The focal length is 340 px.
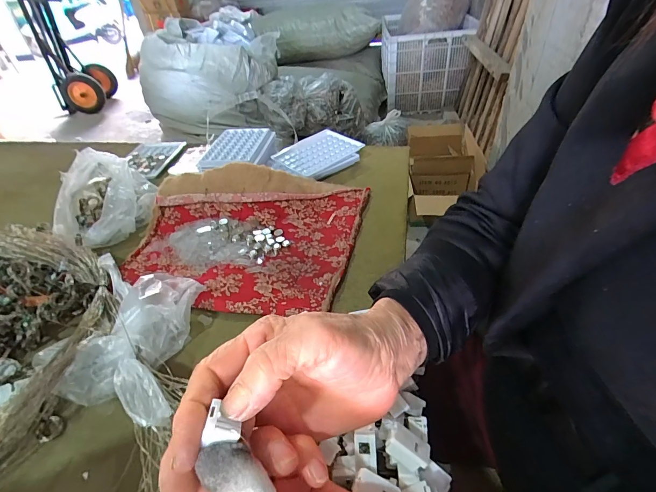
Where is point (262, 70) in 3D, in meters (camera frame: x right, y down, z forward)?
(-0.298, -0.795, 1.543)

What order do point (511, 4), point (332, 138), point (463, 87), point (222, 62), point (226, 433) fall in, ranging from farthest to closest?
point (463, 87) > point (511, 4) > point (222, 62) > point (332, 138) > point (226, 433)

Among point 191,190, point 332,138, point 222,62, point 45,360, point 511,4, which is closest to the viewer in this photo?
point 45,360

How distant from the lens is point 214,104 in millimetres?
1463

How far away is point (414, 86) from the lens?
2.59 metres

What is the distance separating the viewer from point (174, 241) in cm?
43.0

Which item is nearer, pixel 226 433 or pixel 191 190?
pixel 226 433

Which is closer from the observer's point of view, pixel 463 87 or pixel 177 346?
pixel 177 346

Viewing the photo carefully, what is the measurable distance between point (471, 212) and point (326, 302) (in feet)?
0.54

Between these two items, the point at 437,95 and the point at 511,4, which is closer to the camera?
the point at 511,4

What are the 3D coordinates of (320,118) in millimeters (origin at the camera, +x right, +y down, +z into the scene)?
(-34, -602, 1607)

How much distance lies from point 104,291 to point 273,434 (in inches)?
10.72

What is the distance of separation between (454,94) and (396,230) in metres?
2.57

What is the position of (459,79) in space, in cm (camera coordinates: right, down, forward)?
(97.2, -123.0, 251.7)

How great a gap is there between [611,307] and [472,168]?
156.0 cm

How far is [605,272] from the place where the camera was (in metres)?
0.18

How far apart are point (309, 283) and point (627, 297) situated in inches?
10.05

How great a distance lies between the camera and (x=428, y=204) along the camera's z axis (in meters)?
1.39

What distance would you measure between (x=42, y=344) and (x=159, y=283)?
0.487 feet

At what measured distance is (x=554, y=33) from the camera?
1.06 meters

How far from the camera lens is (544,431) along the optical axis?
0.28m

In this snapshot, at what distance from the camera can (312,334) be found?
0.17 metres

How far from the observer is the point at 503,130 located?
57.20 inches
